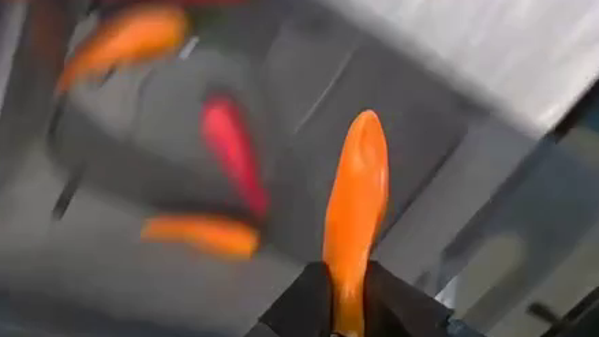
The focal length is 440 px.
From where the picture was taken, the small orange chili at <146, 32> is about 16.9 centimeters away.
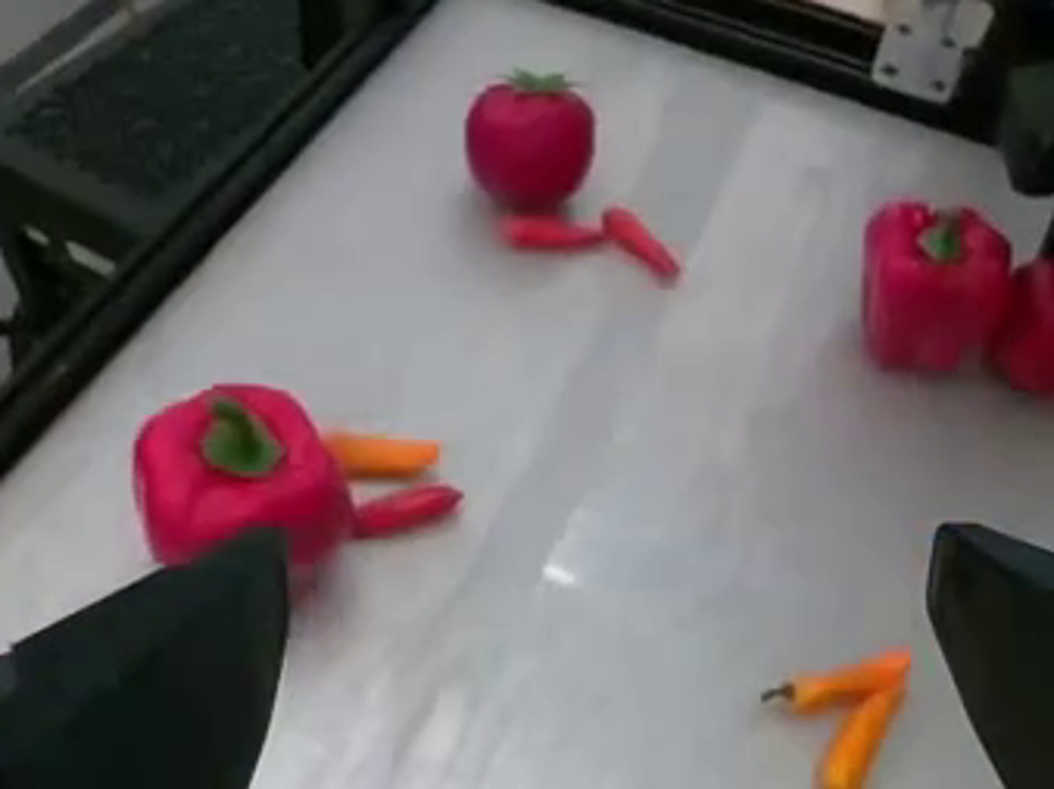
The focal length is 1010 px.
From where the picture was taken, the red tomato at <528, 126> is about 50.4 centimeters away.
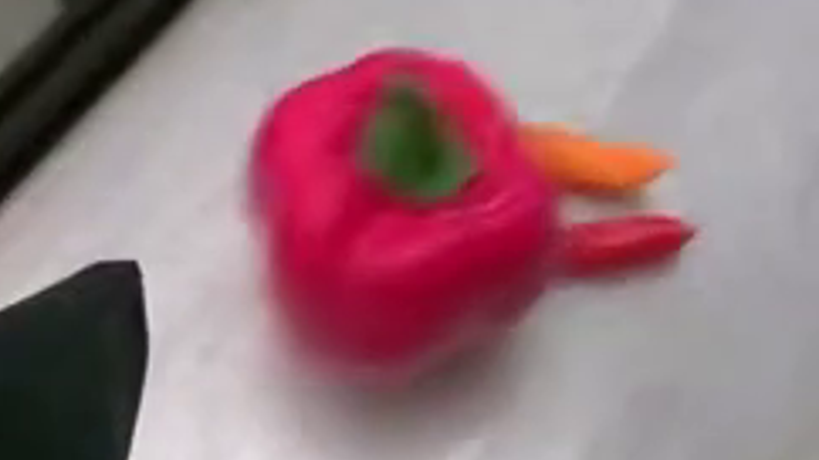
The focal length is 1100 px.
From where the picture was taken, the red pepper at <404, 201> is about 24.3 centimeters away.
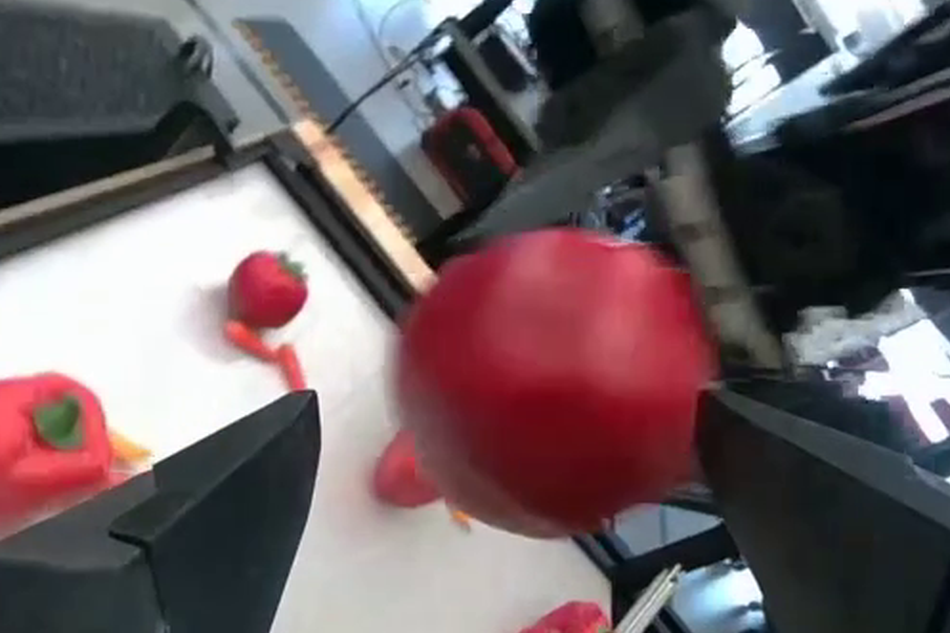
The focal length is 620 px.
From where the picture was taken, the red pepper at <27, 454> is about 29.7 centimeters away.
